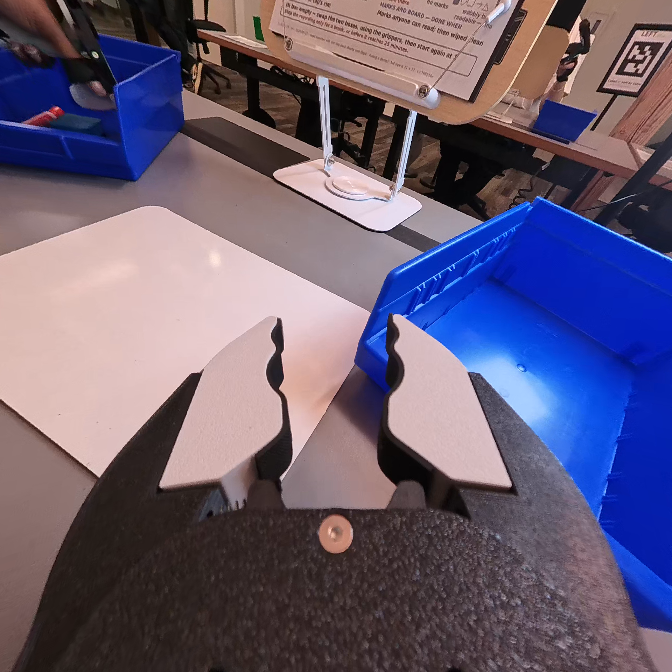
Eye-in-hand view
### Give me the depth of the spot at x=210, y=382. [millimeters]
88 millimetres

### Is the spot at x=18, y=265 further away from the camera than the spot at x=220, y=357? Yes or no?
yes

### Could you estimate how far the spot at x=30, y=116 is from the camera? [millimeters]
428 millimetres

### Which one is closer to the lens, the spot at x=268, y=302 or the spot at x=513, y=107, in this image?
the spot at x=268, y=302

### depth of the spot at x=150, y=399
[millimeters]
197 millimetres

